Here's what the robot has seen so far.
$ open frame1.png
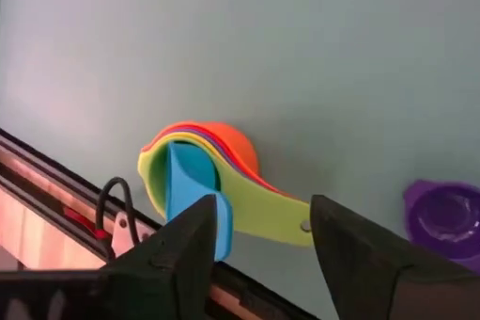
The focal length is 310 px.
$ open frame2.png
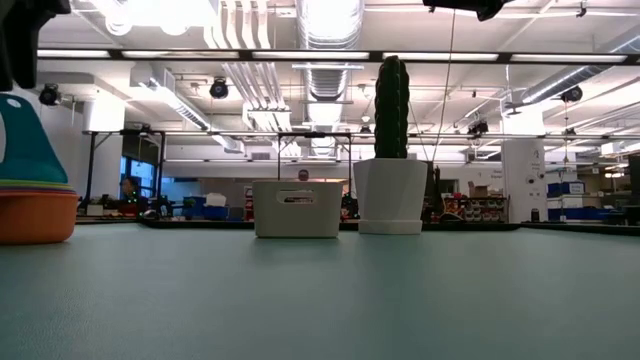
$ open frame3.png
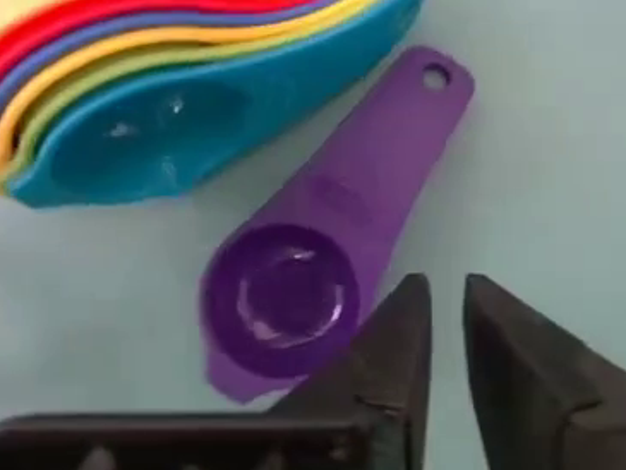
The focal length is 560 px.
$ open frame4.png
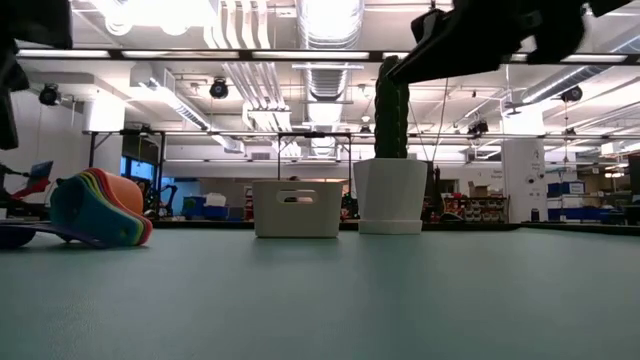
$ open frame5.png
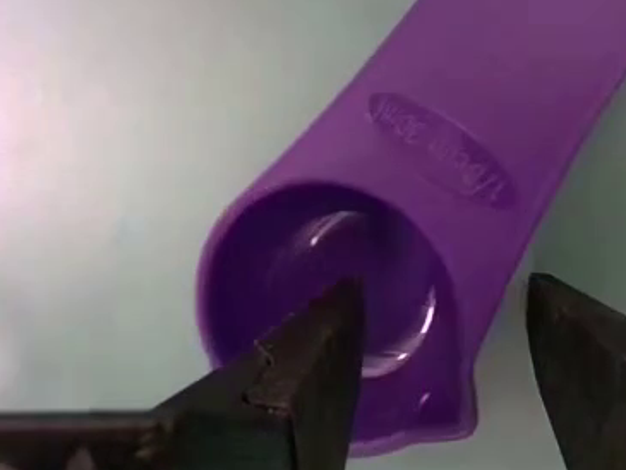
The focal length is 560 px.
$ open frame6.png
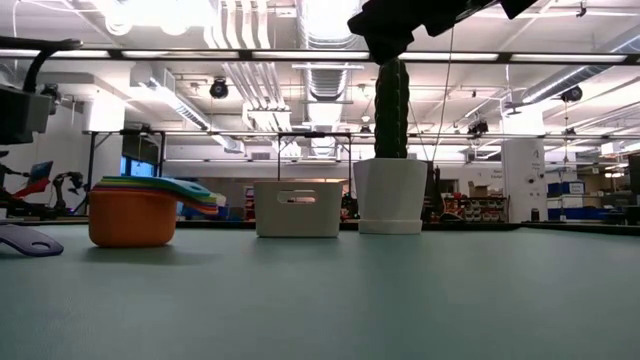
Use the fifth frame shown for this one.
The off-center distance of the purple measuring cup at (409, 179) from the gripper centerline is 0.8 centimetres left.
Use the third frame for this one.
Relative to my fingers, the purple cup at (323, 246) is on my left.
